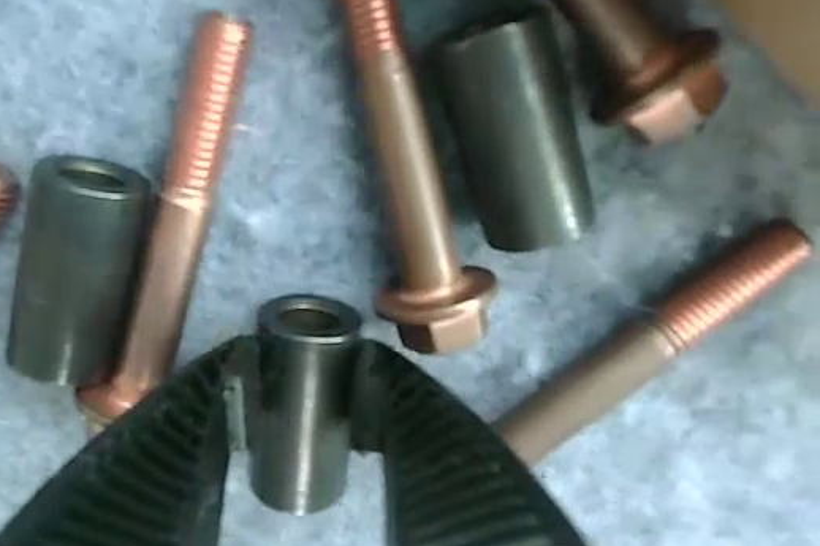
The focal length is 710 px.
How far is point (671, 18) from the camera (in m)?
0.11
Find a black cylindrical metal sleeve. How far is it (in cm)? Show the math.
Location: (86, 212)
Edge pixels: (60, 383), (95, 160)
Apparent size = √((95 - 60)² + (383 - 160)²) = 226 px
Physical size ≈ 3.6 cm
Distance from the camera = focal length · physical size / apparent size = 710 · 3.6 / 226 = 11.3 cm
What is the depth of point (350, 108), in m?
0.12
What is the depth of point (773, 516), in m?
0.14
